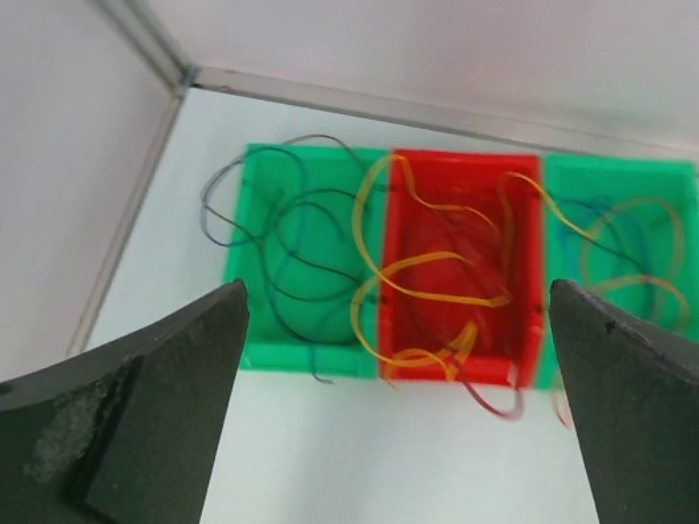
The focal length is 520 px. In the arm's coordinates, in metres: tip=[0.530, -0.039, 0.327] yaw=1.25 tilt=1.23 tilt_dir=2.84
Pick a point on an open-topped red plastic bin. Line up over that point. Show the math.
Open-topped red plastic bin: pixel (473, 181)
Going straight down, the gripper lands at: (419, 371)
Gap right in the picture ≈ 0.049 m
Gap up in the picture ≈ 0.156 m
Picture right, in the arm's axes = (cos(yaw), sin(yaw)) = (cos(1.25), sin(1.25)) = (0.315, 0.949)
Picture up, in the arm's axes = (-sin(yaw), cos(yaw)) = (-0.949, 0.315)
Move = gap right × picture right + gap up × picture up = 0.049 × (0.315, 0.949) + 0.156 × (-0.949, 0.315) = (-0.133, 0.096) m
New position = tip + move = (0.530, -0.039) + (-0.133, 0.096) = (0.397, 0.057) m
Length of the move = √((-0.133)² + 0.096²) = 0.164 m
Lined up already (within 0.02 m)? 0.164 ≥ 0.02, so no
